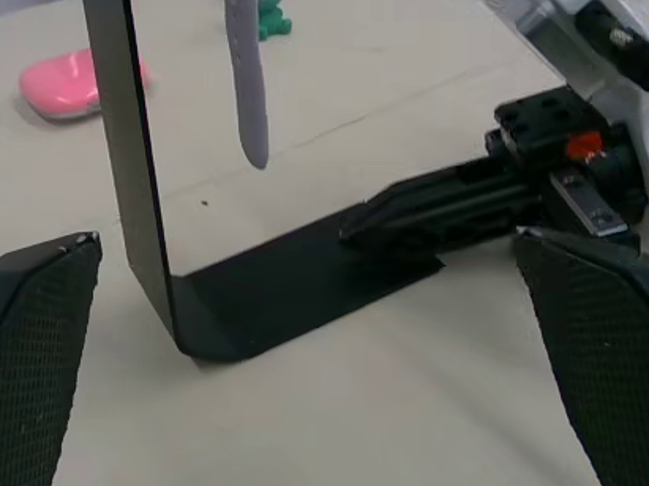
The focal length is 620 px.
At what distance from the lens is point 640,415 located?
7.7cm

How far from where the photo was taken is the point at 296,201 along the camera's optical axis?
312mm

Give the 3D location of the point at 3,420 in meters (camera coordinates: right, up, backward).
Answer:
(-0.034, -0.019, -0.065)

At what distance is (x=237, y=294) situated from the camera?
25.7cm

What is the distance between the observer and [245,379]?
229 millimetres

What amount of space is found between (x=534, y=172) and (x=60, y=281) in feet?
0.64

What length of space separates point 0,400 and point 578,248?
7.6cm

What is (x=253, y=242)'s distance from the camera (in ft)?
0.95

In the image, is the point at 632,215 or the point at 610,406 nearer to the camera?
the point at 610,406

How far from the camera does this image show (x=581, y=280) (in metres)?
0.09

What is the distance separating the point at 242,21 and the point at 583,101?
0.14 metres

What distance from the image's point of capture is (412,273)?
10.39 inches

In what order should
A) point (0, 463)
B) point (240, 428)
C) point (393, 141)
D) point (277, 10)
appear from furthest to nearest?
1. point (277, 10)
2. point (393, 141)
3. point (240, 428)
4. point (0, 463)

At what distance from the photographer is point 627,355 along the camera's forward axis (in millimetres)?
78

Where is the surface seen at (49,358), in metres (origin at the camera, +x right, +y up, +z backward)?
(-0.035, -0.015, -0.077)

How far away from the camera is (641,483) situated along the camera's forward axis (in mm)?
77

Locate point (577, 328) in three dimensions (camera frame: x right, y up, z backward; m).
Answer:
(0.034, -0.012, -0.089)

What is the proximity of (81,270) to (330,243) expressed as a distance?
0.20m

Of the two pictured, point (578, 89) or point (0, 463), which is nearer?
point (0, 463)

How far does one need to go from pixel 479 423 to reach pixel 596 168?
3.81 inches

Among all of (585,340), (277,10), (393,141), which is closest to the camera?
(585,340)

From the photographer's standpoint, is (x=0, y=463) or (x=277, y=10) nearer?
(x=0, y=463)

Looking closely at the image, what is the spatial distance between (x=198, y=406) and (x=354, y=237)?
94 millimetres
